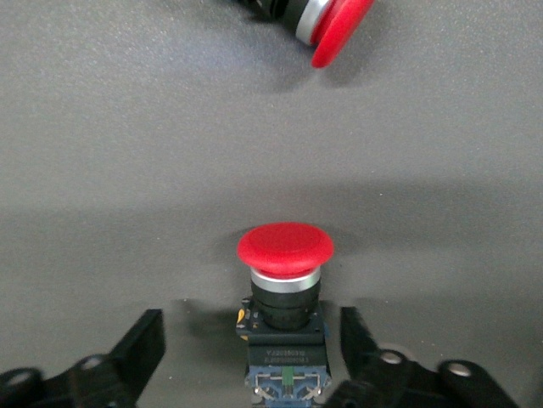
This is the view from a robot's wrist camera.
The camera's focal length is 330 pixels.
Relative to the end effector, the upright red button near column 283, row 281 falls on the right.
